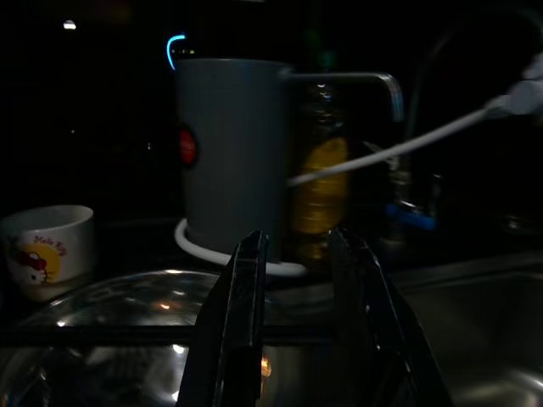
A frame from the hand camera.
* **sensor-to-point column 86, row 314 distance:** 8.4 inches
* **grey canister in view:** yes
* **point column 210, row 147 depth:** 13.2 inches
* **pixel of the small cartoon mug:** column 47, row 250
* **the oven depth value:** not visible
